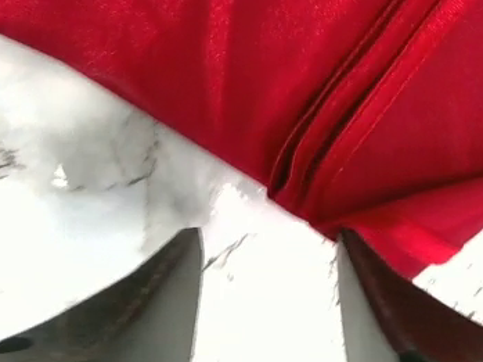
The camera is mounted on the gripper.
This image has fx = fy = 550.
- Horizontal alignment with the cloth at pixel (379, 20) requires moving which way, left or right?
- right
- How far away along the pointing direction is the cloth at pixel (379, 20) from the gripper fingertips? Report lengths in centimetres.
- approx. 4.1 cm
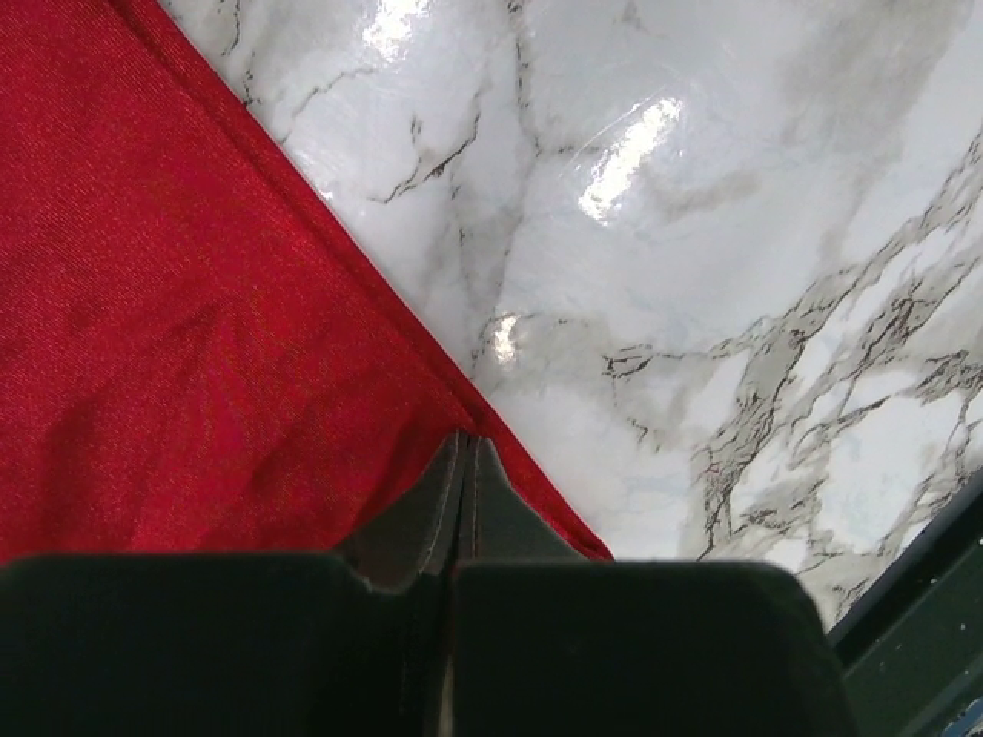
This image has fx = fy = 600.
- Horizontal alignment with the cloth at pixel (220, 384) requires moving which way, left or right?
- left
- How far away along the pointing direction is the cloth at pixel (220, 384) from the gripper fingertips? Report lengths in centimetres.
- approx. 0.7 cm
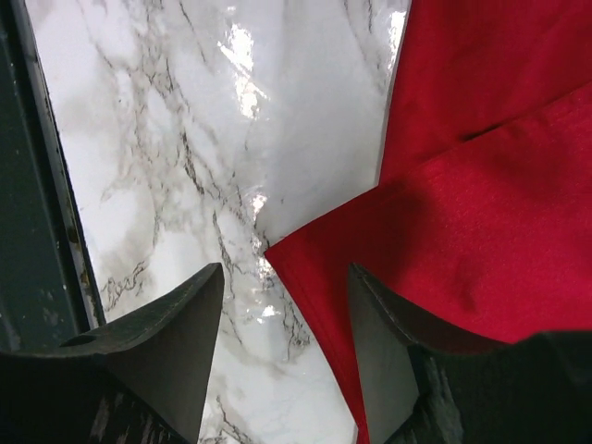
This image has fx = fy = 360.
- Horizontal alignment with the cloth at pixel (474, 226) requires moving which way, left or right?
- right
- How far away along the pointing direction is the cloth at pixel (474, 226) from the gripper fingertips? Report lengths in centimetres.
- approx. 2.2 cm
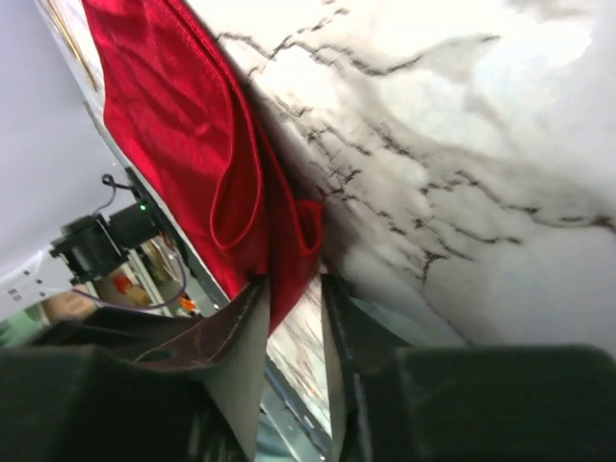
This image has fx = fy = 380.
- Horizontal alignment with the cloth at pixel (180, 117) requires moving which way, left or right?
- left
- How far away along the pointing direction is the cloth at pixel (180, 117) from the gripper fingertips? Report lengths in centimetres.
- approx. 9.3 cm
